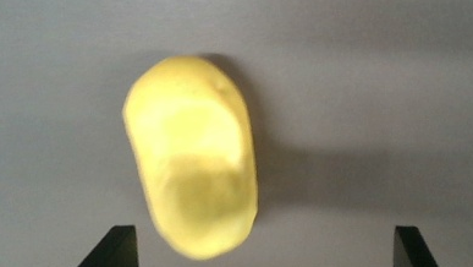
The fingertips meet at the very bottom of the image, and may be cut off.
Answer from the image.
> Calculate the gripper-frame translation, excluding approach, that aligns the gripper with the potato near (193, 154). [cm] Reply in plain English.
3.2 centimeters left and 2.8 centimeters up, roughly.
> Distance from the jaw tips to the potato near (193, 154) along the approach axis? [cm] Reply in plain English.
Approximately 3.6 centimeters.
